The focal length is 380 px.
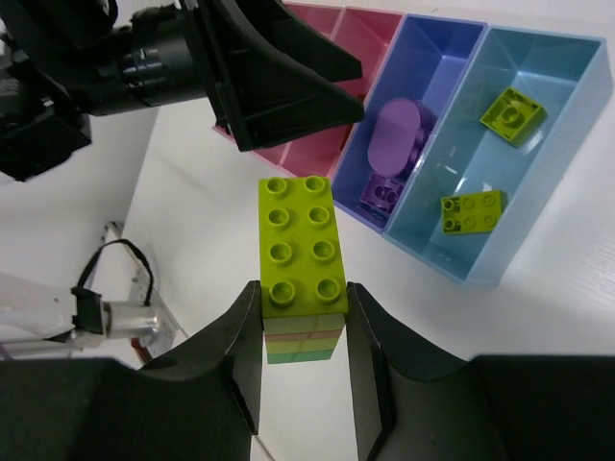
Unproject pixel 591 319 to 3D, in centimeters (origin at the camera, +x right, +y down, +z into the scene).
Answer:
(19.2, 5.8, 25.9)

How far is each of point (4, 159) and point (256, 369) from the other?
0.898ft

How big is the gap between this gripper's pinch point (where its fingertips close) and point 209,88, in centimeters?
15.8

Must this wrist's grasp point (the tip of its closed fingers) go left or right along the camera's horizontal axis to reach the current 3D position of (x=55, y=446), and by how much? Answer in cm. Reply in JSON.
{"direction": "left", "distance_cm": 1.9}

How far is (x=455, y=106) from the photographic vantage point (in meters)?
0.273

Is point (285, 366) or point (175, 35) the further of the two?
point (285, 366)

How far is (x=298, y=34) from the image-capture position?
286mm

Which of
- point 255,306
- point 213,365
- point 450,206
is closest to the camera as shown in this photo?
point 213,365

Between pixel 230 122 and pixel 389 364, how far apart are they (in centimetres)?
20.1

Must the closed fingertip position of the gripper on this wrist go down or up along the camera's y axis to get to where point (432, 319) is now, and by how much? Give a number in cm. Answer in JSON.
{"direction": "down", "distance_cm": 5.4}

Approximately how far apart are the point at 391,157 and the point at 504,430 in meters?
0.297

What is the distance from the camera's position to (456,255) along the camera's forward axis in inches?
12.69

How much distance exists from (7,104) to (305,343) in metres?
0.248

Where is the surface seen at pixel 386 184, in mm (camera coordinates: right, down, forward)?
(67, -47, 352)

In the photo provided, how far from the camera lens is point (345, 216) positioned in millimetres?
417

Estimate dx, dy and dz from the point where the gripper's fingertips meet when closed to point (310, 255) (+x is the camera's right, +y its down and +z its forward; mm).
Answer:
(1, -14, -6)

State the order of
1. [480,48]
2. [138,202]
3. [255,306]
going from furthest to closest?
[138,202], [480,48], [255,306]

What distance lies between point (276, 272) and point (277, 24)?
0.739 feet

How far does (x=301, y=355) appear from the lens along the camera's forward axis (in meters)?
0.167

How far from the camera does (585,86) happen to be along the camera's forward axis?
0.221 meters

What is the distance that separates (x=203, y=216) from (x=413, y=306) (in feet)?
1.302

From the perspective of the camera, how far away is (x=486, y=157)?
315mm

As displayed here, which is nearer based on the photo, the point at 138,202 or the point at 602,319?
the point at 602,319

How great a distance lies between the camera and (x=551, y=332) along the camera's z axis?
275mm

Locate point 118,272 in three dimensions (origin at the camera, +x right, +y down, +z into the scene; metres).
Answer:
(-0.423, 0.080, 0.812)

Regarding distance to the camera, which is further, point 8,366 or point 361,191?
point 361,191

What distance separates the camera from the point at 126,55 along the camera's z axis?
243 millimetres
